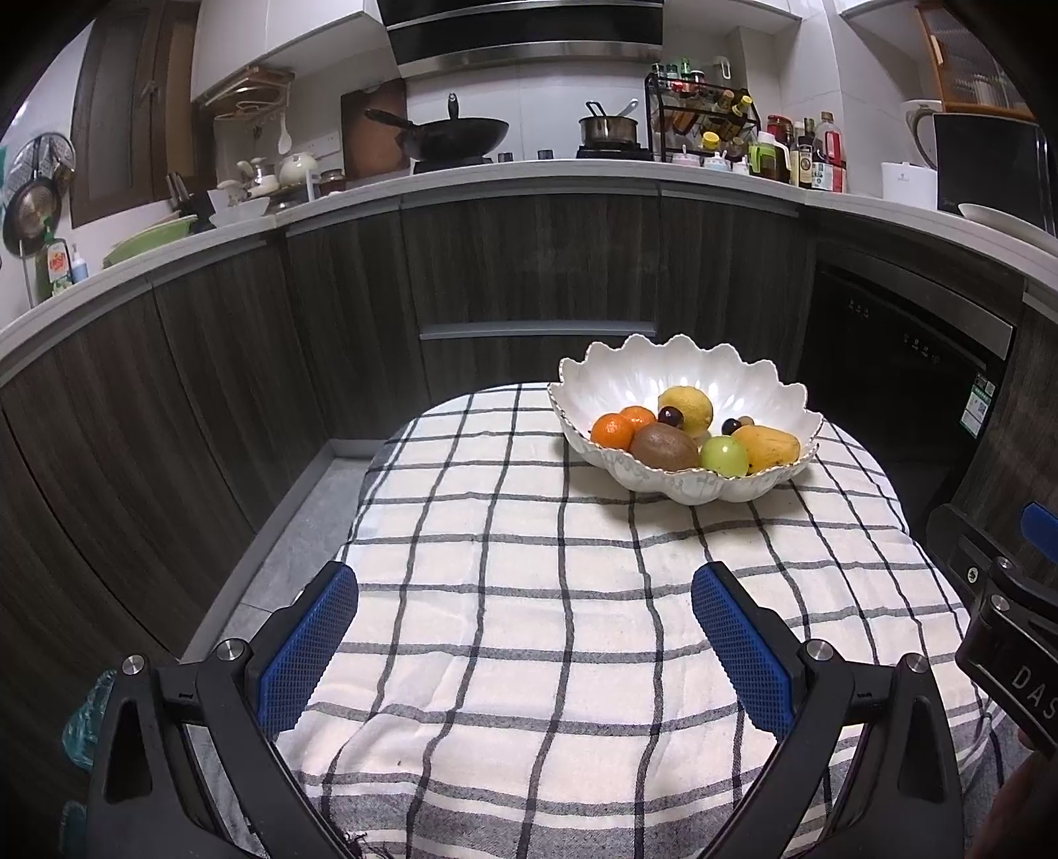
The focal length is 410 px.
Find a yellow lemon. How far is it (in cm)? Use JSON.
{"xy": [686, 408], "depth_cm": 38.6}
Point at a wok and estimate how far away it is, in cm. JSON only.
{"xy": [457, 136], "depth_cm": 83.0}
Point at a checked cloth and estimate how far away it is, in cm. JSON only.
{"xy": [529, 595], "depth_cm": 28.2}
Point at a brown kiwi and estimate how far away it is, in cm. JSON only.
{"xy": [663, 447], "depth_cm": 33.6}
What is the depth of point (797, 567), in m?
0.271
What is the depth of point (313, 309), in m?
0.971
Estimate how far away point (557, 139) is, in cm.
110.3
